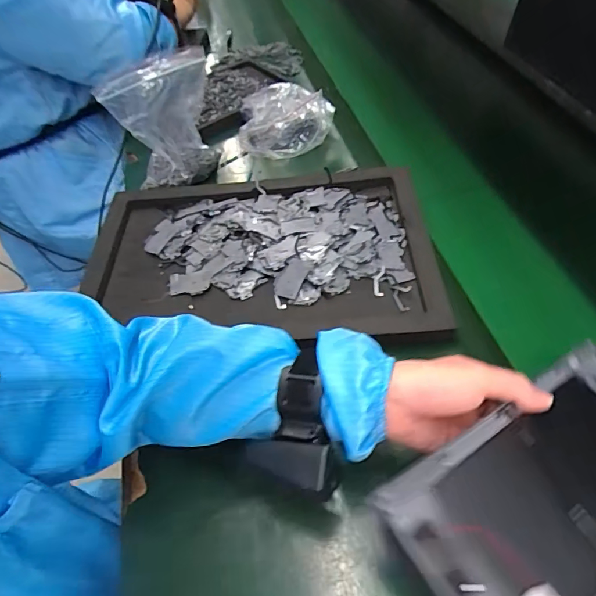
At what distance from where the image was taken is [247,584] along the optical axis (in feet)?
1.108

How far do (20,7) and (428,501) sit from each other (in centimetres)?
86.8

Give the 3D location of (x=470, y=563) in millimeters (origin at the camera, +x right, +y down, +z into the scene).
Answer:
(92, 142, 233)

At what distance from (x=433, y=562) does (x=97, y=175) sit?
0.890 meters

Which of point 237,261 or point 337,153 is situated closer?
point 237,261

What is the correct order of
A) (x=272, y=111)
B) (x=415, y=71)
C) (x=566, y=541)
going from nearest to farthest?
(x=566, y=541) → (x=272, y=111) → (x=415, y=71)

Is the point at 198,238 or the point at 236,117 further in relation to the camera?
the point at 236,117

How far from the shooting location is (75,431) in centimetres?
31.7

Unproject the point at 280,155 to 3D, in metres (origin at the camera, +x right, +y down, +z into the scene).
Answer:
(-0.027, -0.223, 0.683)

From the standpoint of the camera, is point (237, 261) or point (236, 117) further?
point (236, 117)

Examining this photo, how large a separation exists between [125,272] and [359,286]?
11.27 inches

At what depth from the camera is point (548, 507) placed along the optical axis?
0.266 m

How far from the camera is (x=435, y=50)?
113.7 cm

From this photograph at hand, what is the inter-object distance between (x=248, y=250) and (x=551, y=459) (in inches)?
14.64

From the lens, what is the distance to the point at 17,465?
282 mm

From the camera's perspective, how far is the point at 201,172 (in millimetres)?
644

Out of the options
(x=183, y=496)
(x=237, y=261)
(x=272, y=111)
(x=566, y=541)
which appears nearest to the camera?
(x=566, y=541)

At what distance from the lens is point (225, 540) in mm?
357

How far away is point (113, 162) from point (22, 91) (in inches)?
7.30

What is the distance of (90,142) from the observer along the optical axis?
34.32 inches

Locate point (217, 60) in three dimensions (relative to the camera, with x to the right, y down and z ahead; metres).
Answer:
(-0.167, -0.493, 0.906)

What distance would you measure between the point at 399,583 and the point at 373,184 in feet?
1.496

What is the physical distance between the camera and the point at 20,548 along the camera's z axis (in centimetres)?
29.2
